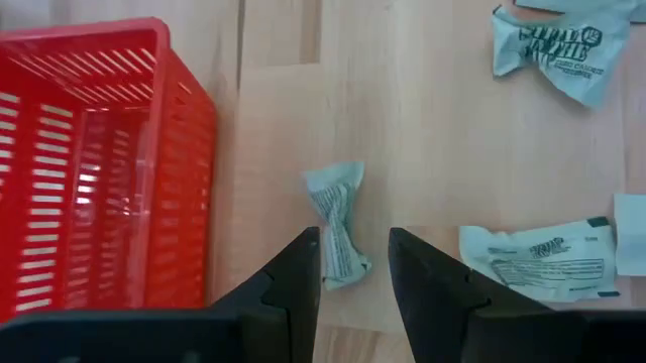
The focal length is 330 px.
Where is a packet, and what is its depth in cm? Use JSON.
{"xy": [333, 182], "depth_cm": 14.7}
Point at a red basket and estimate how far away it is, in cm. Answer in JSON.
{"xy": [108, 109], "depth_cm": 18.5}
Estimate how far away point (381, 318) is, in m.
0.15
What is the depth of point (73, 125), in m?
0.18
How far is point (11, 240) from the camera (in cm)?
16.1
